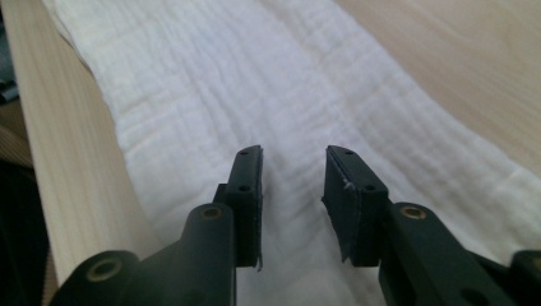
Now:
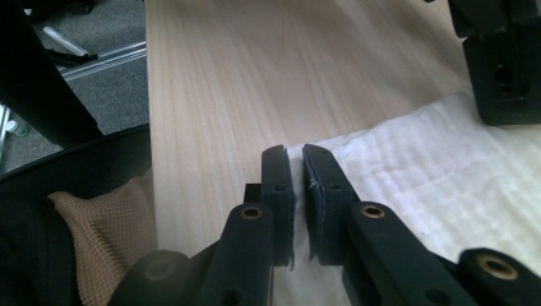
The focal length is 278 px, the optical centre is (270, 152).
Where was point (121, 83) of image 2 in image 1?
hidden
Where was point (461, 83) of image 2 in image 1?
out of view
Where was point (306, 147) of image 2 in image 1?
on the gripper
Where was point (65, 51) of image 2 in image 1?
out of view
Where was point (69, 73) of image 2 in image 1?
out of view
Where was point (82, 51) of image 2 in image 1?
out of view
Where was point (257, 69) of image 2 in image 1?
out of view
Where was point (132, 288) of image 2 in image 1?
on the gripper
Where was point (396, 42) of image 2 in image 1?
out of view
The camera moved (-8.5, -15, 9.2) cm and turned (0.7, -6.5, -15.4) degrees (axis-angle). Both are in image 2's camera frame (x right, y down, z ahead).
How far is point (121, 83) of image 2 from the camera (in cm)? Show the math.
In image 1: hidden, so can't triangulate
Depth ≈ 105.1 cm
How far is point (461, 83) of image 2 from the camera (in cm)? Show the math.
In image 1: out of view, so can't triangulate
Depth ≈ 12.9 cm
